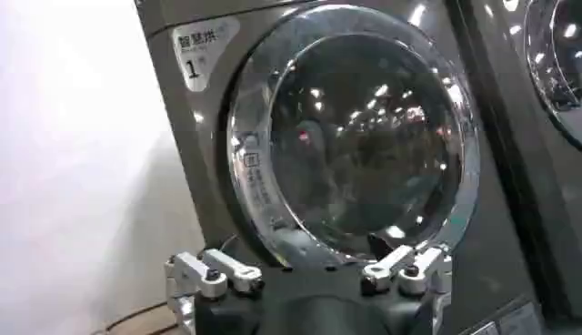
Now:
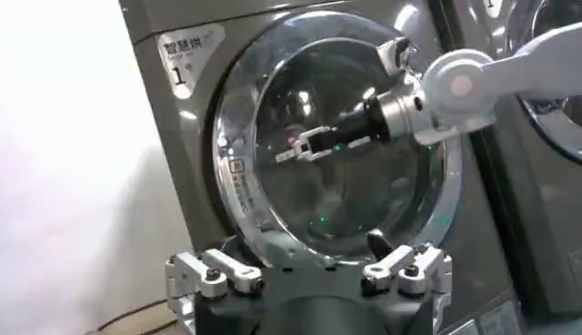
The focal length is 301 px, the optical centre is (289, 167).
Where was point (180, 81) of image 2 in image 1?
[194, 74]
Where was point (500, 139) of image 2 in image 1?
[519, 139]
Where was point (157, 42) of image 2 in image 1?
[171, 35]
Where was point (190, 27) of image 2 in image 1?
[205, 20]
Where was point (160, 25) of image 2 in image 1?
[174, 18]
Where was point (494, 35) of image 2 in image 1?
[511, 31]
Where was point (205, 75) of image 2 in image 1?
[219, 68]
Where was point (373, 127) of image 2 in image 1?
moved
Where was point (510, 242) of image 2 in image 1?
[530, 243]
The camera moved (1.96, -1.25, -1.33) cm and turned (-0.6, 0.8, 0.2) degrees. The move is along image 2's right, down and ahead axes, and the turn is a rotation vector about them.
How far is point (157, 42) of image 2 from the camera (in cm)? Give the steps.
In image 1: (171, 35)
Lens distortion: small
Without the rotation = (171, 35) rotated by (0.6, -0.8, -0.2) degrees = (165, 31)
Parallax in y = 31 - 42 = -11 px
Pixels from centre = 31 - 167 = -136 px
Depth = (focal length * move down - pixels from centre * move ahead) / parallax = (301 * (-1.25) - (-136) * (-1.33)) / (-11) = (-376.25 - 180.88) / (-11) = -557.13 / (-11) = 50.6 cm
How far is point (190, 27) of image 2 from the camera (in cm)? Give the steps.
In image 1: (205, 20)
Lens distortion: small
Without the rotation = (205, 20) rotated by (0.6, -0.8, -0.2) degrees = (199, 16)
Parallax in y = 16 - 27 = -11 px
Pixels from centre = 16 - 167 = -151 px
Depth = (focal length * move down - pixels from centre * move ahead) / parallax = (301 * (-1.25) - (-151) * (-1.33)) / (-11) = (-376.25 - 200.83) / (-11) = -577.08 / (-11) = 52.5 cm
